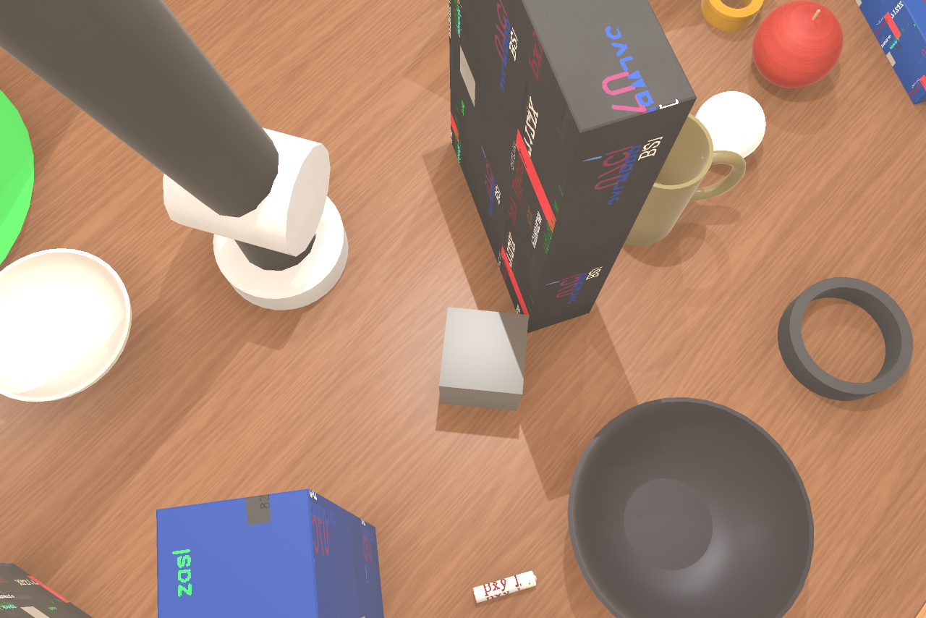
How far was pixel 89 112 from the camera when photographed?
0.342 metres

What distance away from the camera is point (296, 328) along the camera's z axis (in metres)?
0.625

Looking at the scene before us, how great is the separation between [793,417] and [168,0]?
64.9 cm

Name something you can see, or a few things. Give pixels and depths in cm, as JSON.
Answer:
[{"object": "bowl", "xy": [59, 323], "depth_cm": 62.0}, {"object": "battery", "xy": [504, 586], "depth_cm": 55.4}]

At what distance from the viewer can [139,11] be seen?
30.3 centimetres

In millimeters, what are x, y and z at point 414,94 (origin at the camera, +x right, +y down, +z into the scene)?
(-42, -188, 694)

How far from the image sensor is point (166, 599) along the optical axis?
30.6cm

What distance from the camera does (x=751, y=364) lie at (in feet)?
2.025

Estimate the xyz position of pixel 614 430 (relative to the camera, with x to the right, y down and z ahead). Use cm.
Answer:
(10.6, 8.5, 55.4)

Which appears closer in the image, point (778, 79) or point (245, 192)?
point (245, 192)

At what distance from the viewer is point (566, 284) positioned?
0.536m

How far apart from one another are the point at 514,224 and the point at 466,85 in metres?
0.102

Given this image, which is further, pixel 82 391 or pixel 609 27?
pixel 82 391

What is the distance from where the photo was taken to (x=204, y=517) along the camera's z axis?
315mm

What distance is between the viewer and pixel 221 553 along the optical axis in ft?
1.021

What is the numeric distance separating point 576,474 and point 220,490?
0.862 ft

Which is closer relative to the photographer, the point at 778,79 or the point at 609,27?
the point at 609,27

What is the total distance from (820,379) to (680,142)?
20.6cm
